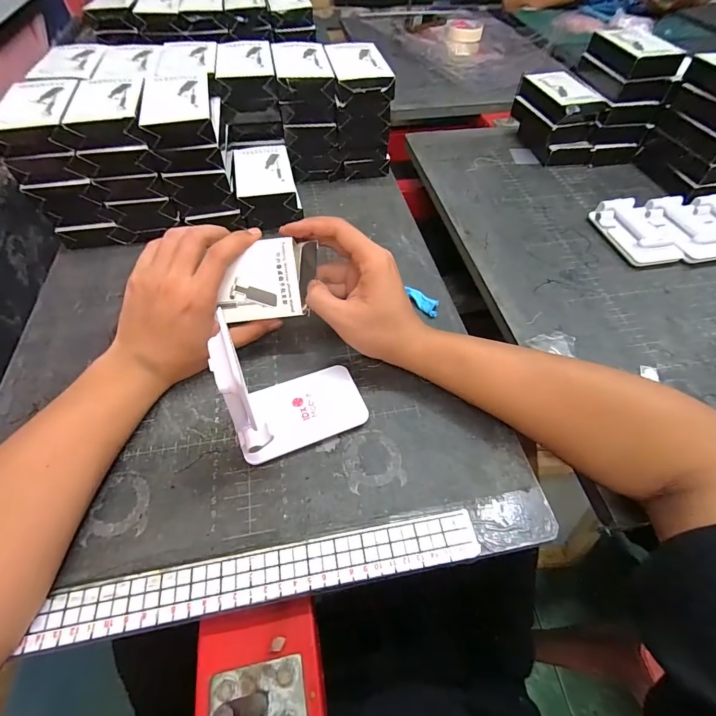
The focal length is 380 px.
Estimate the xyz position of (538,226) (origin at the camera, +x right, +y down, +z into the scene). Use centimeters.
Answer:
(23.7, -17.3, 50.3)

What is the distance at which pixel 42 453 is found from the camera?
9.93 inches

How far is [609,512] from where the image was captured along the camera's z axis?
0.961 feet

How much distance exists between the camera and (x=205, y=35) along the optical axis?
24.63 inches

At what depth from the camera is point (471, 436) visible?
325 mm

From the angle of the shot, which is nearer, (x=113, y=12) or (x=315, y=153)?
(x=315, y=153)

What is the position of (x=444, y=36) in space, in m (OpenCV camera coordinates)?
(0.215, -0.798, 0.948)

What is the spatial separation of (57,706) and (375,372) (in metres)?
0.734

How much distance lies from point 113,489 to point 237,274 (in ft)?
0.659

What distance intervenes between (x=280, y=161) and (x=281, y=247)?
0.230 metres

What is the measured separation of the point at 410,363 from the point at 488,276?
7.43 inches

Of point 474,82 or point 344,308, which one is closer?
point 344,308

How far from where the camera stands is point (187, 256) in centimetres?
31.6

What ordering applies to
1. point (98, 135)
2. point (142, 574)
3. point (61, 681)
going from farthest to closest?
point (61, 681), point (98, 135), point (142, 574)

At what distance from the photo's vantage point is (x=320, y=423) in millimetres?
328

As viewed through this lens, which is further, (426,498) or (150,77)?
(150,77)

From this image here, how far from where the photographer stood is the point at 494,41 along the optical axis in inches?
36.31

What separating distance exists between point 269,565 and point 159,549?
81 millimetres

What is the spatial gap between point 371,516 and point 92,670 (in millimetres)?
692

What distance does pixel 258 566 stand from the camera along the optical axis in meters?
0.269

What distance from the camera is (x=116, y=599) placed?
25.5 cm

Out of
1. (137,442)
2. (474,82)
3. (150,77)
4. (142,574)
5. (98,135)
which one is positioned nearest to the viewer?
(142,574)

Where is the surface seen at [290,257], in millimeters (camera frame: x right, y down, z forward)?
(-60, -88, 336)
